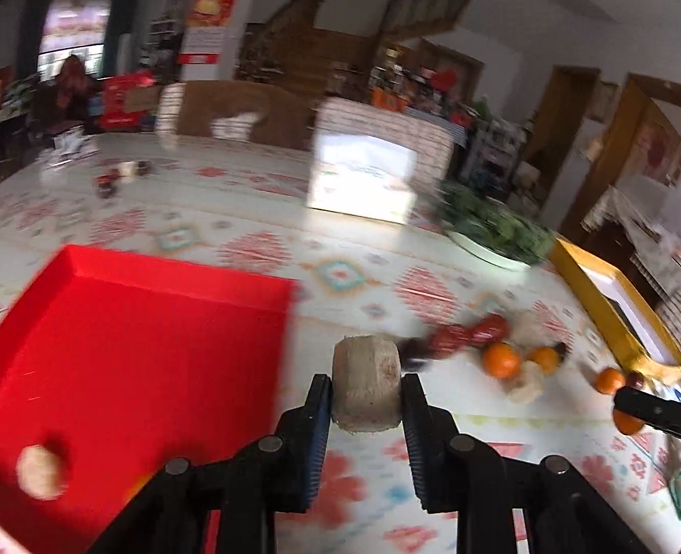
Question: Depth estimate for the surface at <248, 57>, please. Tell me briefly.
Answer: About 2.757m.

Question: For this image, is the surface at <503, 371> less than 0.3m away from the camera?
Answer: yes

Question: What is the distance between the camera and the surface at <353, 32>? Tell me briefly.
Answer: Around 3.329m.

Question: Measure the surface at <248, 57> to the surface at <503, 371>, straight line. Tell me briefly.
Answer: approx 3.762m

